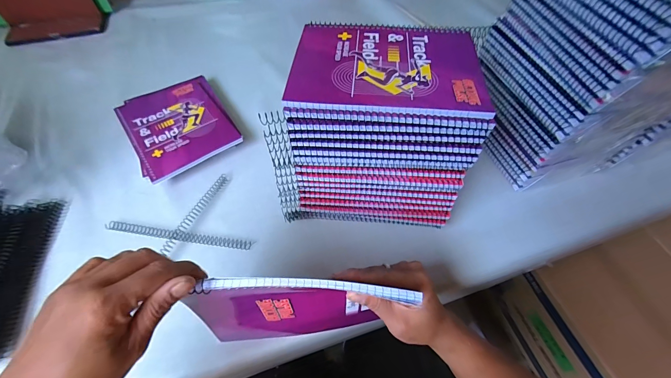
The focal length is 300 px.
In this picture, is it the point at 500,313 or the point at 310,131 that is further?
the point at 500,313

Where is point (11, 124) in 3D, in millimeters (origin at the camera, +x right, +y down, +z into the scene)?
(-573, -113, 521)

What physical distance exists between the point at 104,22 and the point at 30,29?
0.545ft

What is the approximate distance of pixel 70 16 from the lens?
75.4 cm

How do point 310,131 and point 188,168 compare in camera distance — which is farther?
point 188,168

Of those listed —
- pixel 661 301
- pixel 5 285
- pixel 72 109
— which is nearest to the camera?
pixel 5 285

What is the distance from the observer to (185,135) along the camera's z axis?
1.590 feet

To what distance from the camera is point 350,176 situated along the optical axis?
34.9 cm

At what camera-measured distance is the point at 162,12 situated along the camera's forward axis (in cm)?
75.6

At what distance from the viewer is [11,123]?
52.3 cm

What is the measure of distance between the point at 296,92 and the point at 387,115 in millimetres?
90

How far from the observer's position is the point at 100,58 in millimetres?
658

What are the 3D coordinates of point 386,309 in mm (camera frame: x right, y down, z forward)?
(46, 110, 268)

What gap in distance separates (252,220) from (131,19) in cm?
67.1

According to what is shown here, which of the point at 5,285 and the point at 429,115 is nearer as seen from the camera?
the point at 429,115

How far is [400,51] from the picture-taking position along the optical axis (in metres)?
0.33

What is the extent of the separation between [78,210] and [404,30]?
51.3cm

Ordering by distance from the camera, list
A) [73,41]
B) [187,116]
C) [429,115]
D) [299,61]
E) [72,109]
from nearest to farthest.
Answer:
[429,115] < [299,61] < [187,116] < [72,109] < [73,41]

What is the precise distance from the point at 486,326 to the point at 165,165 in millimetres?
1064

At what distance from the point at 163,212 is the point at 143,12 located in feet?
2.04

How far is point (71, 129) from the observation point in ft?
1.76

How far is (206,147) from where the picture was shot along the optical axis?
0.48m

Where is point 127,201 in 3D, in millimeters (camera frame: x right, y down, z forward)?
(-312, 19, 443)
